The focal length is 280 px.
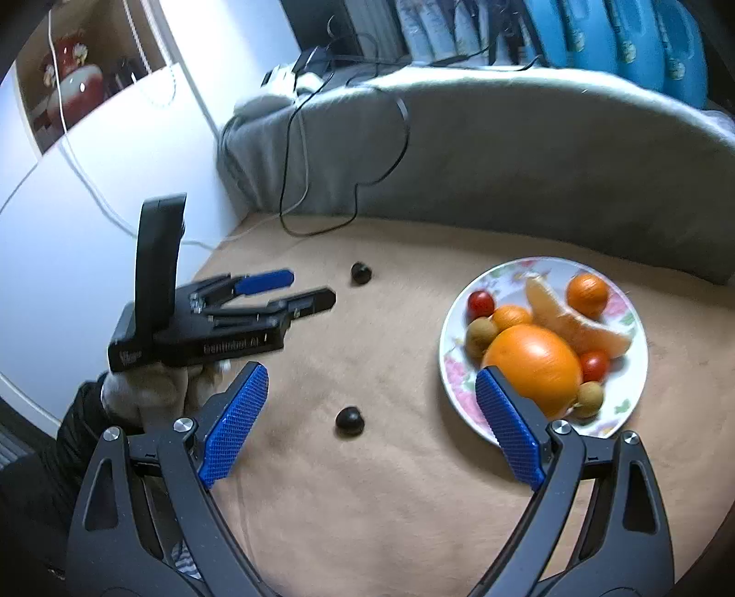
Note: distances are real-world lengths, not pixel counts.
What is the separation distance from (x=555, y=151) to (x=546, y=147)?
10 millimetres

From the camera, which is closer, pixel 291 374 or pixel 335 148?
pixel 291 374

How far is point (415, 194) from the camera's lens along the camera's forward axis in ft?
1.128

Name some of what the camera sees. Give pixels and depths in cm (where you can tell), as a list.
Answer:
- flowered plate [636, 322]
- pomelo wedge [570, 322]: 18.1 cm
- white wall [69, 221]

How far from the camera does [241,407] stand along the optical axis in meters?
0.087

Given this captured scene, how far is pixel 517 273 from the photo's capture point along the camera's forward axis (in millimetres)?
241

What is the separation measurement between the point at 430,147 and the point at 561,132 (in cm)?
14.5

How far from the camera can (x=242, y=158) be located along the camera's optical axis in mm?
434

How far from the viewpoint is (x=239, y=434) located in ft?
0.268

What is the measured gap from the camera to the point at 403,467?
0.597 ft

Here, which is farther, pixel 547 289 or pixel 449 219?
pixel 449 219

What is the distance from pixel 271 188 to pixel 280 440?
421 mm

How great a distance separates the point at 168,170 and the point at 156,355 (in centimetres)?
41.5

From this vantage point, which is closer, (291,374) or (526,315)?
(526,315)

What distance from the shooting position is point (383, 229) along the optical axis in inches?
15.21

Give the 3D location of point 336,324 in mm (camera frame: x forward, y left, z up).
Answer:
(300, 36, -36)

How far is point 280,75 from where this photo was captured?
333 mm

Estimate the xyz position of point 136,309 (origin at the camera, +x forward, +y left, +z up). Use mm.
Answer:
(127, 140, -11)
